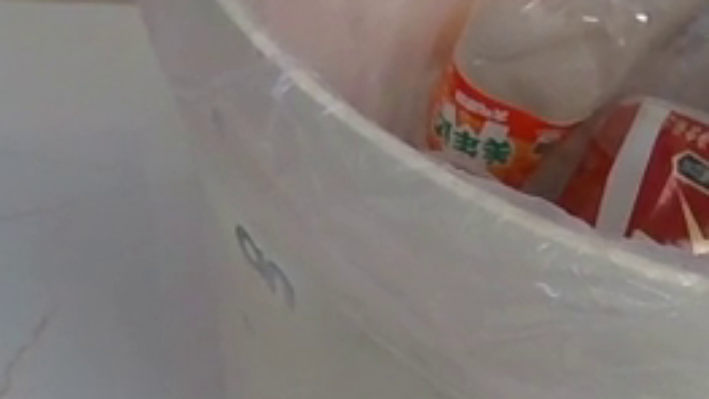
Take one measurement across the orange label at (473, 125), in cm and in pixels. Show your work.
Actual size: about 4.5 cm
Edge pixels: (432, 102), (539, 161)
Size in pixels = sqrt((539 - 432)^2 + (161 - 102)^2) = 122 px
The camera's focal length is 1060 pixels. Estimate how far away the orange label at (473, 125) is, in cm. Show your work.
Distance from the camera = focal length * actual size / size in pixels = 1060 * 4.5 / 122 = 39.1 cm
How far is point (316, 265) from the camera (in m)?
0.20
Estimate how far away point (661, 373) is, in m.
0.16
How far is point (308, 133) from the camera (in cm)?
17.3
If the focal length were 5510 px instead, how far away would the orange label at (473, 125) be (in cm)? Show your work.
Distance from the camera = focal length * actual size / size in pixels = 5510 * 4.5 / 122 = 203.2 cm
